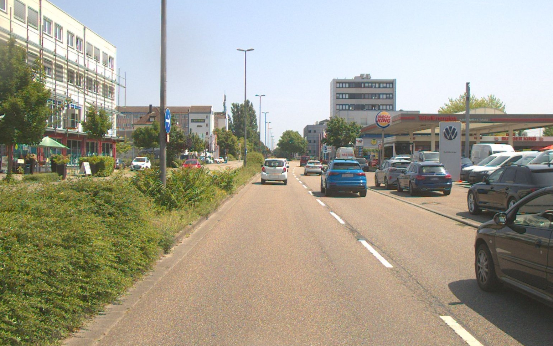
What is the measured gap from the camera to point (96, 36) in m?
62.5

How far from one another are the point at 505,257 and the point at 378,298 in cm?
157

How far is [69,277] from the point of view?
4797 millimetres

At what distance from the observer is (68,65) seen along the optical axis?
54.7 metres

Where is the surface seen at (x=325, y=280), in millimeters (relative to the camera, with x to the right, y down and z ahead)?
(649, 1356, 7663)

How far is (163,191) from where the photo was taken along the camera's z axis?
550 inches

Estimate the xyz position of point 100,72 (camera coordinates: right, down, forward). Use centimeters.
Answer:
(-1969, -1071, 6406)

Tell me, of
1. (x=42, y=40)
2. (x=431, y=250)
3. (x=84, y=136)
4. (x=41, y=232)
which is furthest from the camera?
(x=84, y=136)

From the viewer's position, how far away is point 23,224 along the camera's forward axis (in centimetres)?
415

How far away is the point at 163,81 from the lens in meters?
14.1

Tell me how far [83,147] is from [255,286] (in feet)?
182

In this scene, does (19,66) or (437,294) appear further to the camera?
(19,66)

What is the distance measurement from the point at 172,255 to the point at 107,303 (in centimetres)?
371

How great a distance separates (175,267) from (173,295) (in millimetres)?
1767

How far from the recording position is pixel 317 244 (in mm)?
10989

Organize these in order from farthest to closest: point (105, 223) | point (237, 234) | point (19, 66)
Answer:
point (19, 66)
point (237, 234)
point (105, 223)

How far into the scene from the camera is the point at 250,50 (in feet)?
160

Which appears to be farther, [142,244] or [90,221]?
[142,244]

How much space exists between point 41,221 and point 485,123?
6776 cm

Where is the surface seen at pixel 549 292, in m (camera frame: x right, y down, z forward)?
(2.73, 1.13, 5.76)

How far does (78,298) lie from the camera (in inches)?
193

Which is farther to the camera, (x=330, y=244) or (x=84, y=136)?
(x=84, y=136)

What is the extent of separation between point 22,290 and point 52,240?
0.62m
